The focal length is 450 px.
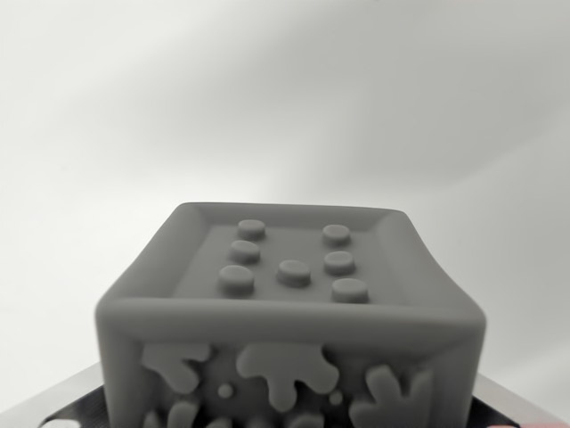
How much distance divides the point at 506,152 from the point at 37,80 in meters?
0.21

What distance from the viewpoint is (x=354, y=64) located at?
0.645 feet

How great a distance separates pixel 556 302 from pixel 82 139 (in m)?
0.24

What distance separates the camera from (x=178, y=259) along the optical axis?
8.4 cm

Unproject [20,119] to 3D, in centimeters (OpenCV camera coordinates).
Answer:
(-12.2, -4.3, 20.4)

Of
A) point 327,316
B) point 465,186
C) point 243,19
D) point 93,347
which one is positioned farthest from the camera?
point 93,347

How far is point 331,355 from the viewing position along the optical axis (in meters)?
0.07

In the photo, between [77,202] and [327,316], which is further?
[77,202]

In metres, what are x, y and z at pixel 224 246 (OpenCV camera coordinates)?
(-0.014, 0.006, 0.092)

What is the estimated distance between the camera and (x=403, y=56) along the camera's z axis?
19.6 cm

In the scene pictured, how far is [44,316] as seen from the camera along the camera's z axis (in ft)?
0.76

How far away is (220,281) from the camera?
0.250 ft

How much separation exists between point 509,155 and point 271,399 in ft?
0.58

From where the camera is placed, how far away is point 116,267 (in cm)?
22.5

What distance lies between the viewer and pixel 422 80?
0.20 metres

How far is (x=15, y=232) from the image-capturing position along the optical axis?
0.721ft

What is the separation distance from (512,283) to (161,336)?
0.20 m

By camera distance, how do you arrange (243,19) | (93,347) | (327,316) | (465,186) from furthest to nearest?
(93,347), (465,186), (243,19), (327,316)

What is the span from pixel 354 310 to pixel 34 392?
24.5 cm

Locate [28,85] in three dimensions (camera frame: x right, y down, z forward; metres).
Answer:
(-0.116, -0.057, 0.200)

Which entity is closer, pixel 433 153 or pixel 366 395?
pixel 366 395

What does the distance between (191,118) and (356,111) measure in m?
0.07

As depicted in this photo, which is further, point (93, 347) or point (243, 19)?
point (93, 347)
